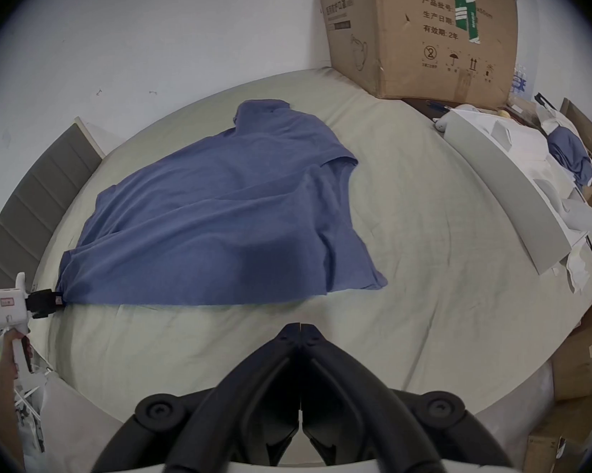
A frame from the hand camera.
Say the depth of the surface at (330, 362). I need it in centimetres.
6.8
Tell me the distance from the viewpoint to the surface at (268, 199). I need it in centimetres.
23.0
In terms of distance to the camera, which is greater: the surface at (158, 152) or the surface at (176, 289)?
surface at (158, 152)
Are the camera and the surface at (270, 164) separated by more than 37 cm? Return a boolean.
false
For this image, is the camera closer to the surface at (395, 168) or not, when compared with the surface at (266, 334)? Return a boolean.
false
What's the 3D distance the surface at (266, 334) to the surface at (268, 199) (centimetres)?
14.5
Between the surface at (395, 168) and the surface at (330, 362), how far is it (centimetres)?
26.0
